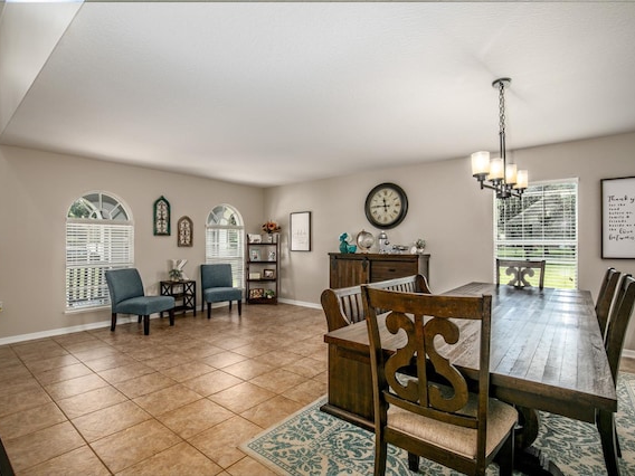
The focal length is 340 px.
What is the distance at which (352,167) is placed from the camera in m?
5.46

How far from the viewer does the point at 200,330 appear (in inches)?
189

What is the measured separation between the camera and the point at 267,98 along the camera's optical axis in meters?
2.86

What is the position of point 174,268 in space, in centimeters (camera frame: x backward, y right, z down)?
(-567, -239, 51)

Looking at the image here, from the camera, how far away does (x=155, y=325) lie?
16.6 ft

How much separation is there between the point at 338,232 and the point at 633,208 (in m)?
3.92

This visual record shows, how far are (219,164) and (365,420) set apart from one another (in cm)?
416

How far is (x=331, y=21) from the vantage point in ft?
6.16

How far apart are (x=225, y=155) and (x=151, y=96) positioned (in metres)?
1.87

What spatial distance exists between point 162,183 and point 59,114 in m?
2.52

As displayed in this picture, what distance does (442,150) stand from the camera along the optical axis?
4454mm

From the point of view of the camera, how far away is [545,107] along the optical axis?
3092mm

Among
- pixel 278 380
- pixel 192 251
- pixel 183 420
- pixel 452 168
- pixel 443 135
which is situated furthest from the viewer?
pixel 192 251

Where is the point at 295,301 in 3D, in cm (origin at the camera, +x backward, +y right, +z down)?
(-683, -44, 127)

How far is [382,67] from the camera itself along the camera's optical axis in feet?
7.76

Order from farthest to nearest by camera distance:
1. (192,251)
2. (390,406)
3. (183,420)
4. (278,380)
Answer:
(192,251), (278,380), (183,420), (390,406)

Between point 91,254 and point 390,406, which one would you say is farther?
point 91,254

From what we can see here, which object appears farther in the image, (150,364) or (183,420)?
(150,364)

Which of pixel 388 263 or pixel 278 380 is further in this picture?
pixel 388 263

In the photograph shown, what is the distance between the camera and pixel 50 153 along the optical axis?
14.9 feet

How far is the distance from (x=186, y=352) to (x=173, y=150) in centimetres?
254

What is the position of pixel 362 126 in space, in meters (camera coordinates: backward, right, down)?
(-3.56, 0.47, -1.16)

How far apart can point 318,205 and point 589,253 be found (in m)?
4.11
